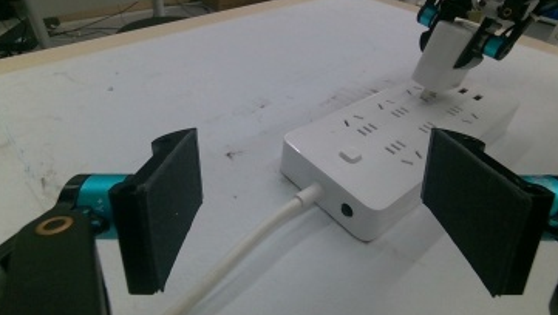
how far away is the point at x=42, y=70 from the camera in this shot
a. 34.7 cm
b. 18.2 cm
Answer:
a. 34.7 cm
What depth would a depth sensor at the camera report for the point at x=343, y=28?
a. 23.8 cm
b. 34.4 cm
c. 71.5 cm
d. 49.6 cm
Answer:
d. 49.6 cm
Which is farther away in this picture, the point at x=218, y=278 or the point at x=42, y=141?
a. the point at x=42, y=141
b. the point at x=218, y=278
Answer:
a. the point at x=42, y=141
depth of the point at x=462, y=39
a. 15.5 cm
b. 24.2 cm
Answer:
b. 24.2 cm
